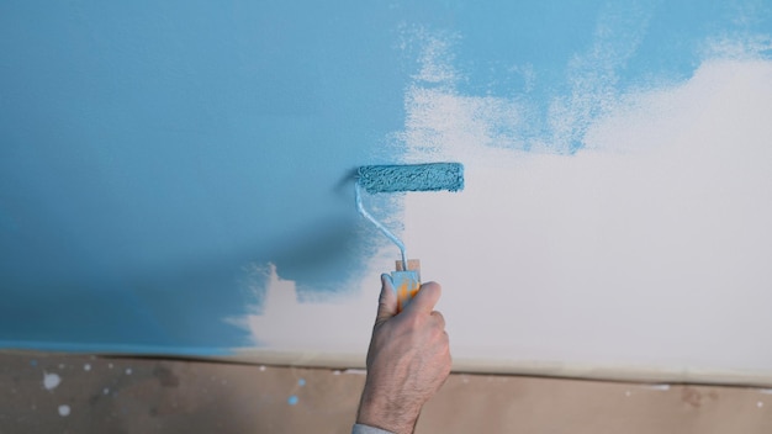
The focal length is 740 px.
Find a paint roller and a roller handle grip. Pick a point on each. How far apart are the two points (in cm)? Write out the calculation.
Paint roller: pixel (402, 185), depth ≈ 74.9 cm
Roller handle grip: pixel (406, 282), depth ≈ 76.0 cm
Gap across the image ≈ 10.0 cm
Depth gap = 76.0 − 74.9 = 1.1 cm
Distance = √(gap across the image² + depth gap²) = √(10.0² + 1.1²) = 10.1 cm
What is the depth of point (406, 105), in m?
0.688
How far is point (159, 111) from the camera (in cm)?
71.4
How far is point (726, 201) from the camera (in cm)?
77.0
